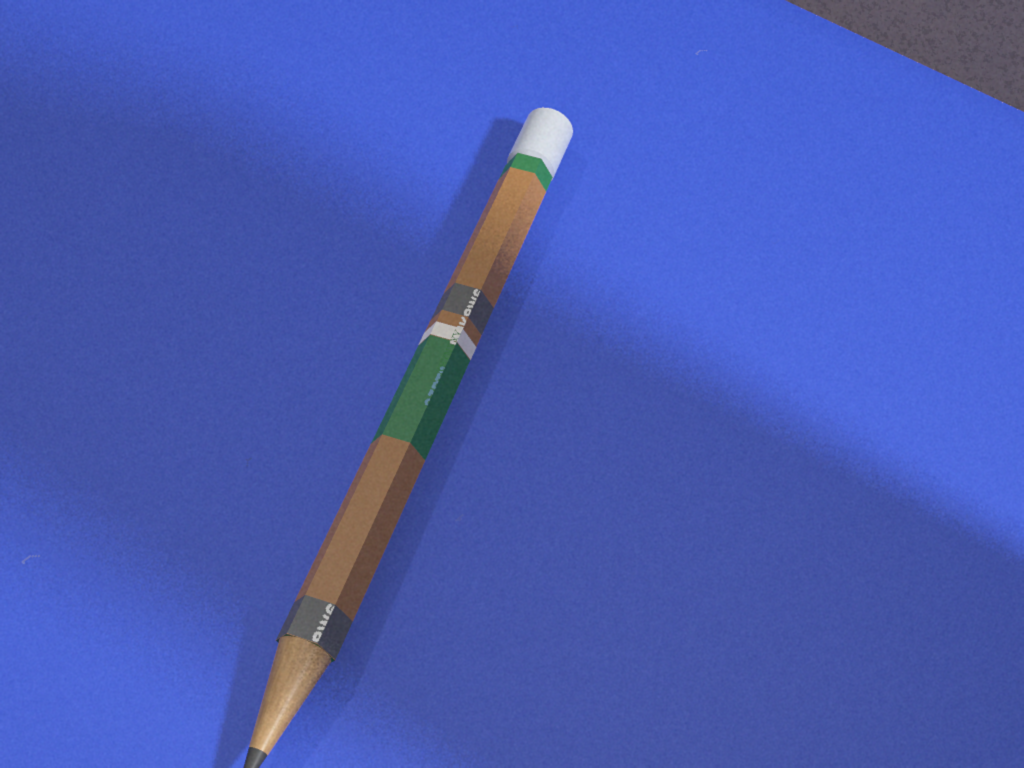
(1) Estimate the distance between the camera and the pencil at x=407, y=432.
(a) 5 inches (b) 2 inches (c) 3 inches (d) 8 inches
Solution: d
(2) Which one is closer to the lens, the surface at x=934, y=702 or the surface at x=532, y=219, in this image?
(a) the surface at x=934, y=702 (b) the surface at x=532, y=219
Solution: a
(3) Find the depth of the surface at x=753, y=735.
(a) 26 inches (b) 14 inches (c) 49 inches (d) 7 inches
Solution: d
